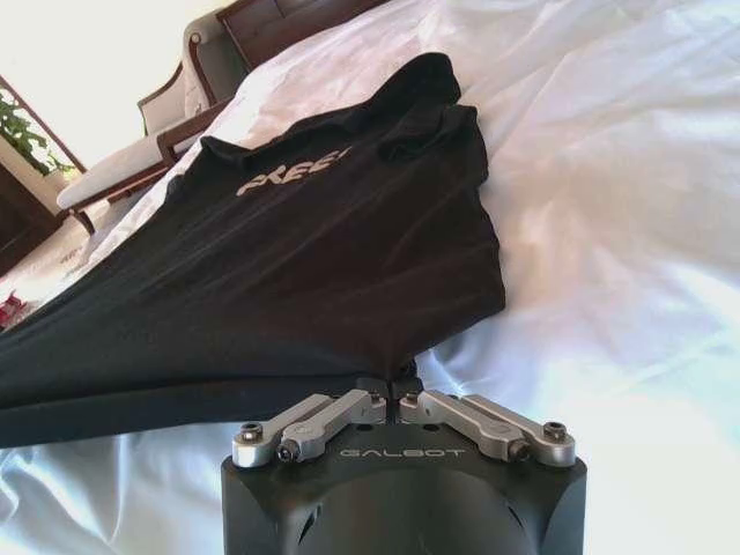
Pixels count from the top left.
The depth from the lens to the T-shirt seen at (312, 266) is 33.7 centimetres.
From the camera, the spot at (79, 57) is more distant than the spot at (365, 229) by 326.1 centimetres.
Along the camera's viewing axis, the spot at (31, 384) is 33.0 centimetres out.
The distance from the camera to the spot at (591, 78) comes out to 43.3 centimetres.
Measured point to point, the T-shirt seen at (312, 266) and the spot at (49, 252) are 463.0 centimetres apart.
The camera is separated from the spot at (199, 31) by 277.4 centimetres.
